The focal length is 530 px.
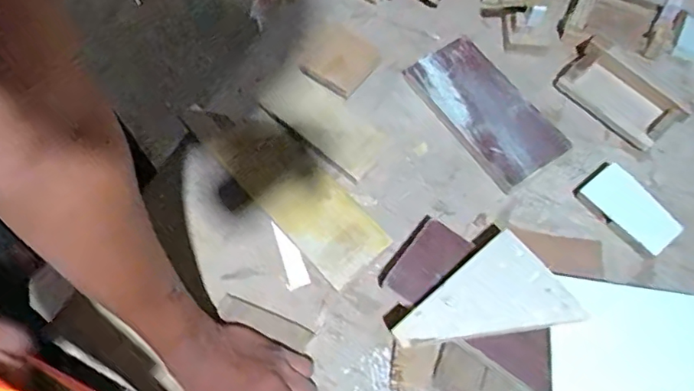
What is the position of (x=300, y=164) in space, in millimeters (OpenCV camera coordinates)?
(-53, -36, 608)

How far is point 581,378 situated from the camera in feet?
1.767

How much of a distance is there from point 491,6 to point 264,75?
311 mm

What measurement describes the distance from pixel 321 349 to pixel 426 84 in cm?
32.9

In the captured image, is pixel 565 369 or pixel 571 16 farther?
pixel 571 16

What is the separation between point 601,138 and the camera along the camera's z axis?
0.609m

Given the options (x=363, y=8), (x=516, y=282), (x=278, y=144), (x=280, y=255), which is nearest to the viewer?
(x=516, y=282)

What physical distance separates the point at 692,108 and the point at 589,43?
136 millimetres

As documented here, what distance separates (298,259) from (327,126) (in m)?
0.163

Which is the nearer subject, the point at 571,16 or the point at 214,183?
the point at 214,183

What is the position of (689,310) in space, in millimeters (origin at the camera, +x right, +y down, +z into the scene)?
(340, 114, 523)

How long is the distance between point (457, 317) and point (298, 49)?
1.303ft

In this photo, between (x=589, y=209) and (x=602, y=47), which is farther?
(x=602, y=47)

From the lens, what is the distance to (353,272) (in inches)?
21.12

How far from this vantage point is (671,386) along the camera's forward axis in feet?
1.654

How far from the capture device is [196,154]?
0.622 m

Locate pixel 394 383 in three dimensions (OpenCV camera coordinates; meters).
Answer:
(0.046, 0.181, 0.507)

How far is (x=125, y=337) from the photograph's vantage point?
53.8 cm

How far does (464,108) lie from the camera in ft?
2.017

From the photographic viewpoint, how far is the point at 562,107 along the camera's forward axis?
0.638 metres

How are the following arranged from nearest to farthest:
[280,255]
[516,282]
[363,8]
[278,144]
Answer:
[516,282] < [280,255] < [278,144] < [363,8]

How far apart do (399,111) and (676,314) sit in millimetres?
361

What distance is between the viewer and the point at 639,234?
0.548 meters
